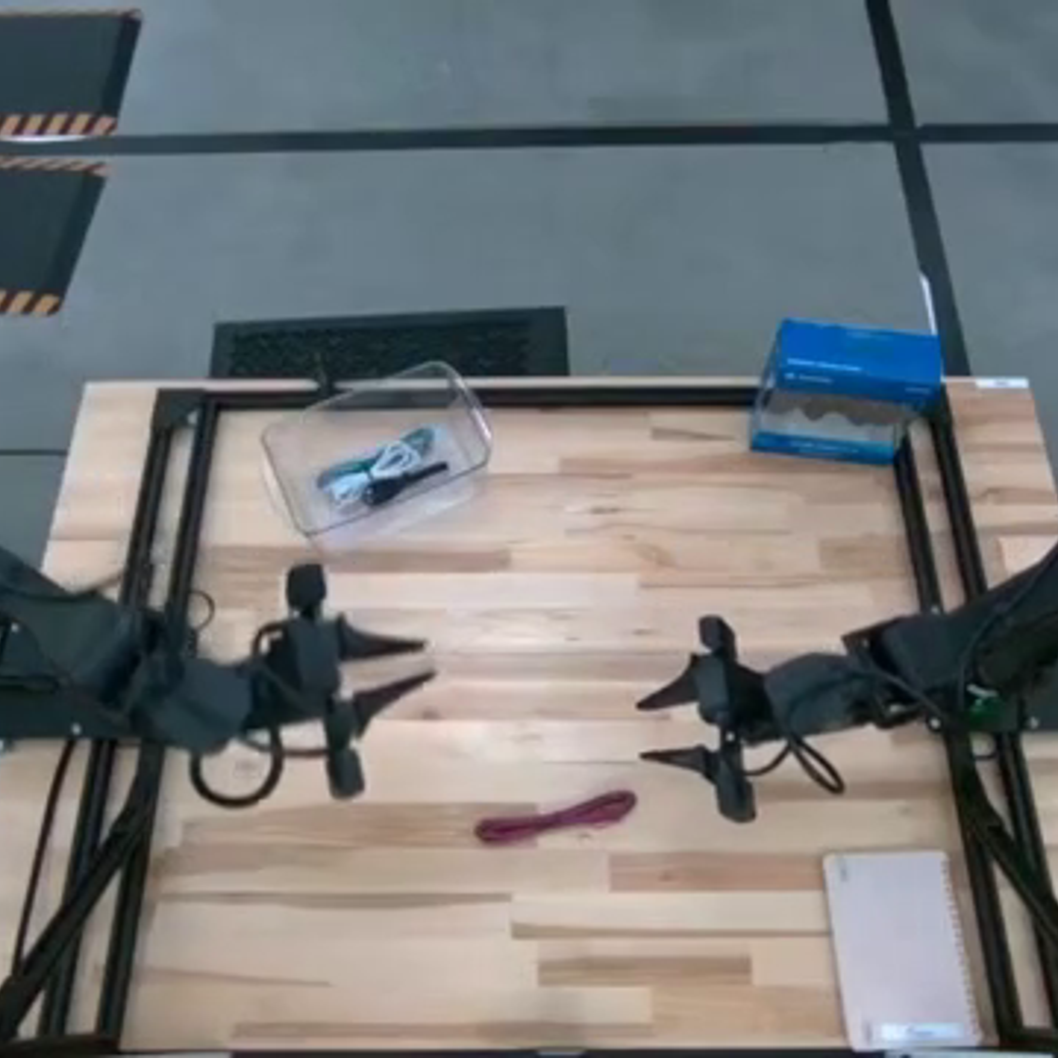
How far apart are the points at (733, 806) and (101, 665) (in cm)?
50.6
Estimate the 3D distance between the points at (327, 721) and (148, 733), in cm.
13.5
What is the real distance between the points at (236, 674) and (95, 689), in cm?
9.5
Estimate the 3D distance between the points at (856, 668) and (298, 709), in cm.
42.1
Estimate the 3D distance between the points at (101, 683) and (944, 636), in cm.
64.3
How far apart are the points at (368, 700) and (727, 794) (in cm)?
31.2
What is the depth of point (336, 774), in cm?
68.8
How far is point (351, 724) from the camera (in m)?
0.709
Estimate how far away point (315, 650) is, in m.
0.662
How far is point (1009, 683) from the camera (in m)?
0.897
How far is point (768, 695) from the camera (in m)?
0.813
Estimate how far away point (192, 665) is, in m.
0.615
